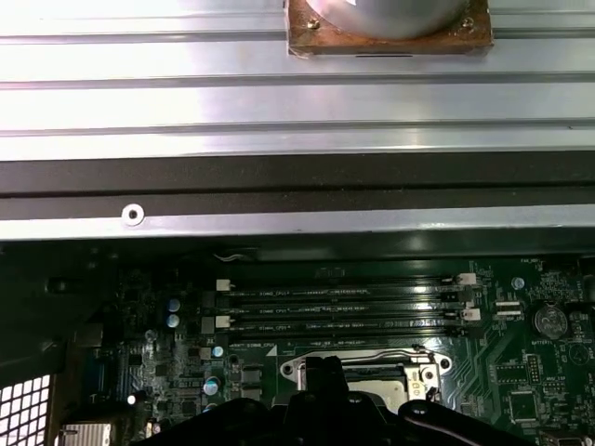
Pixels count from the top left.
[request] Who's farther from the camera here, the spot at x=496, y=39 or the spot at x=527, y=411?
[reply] The spot at x=496, y=39.
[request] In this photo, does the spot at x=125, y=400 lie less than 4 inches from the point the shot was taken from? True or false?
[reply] False.
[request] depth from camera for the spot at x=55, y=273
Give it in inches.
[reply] Roughly 5.5 inches.
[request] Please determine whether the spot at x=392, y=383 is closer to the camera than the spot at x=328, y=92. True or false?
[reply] True.
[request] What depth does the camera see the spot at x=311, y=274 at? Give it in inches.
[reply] Roughly 9.0 inches.
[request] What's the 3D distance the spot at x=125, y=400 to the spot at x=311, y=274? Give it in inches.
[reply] Roughly 5.1 inches.
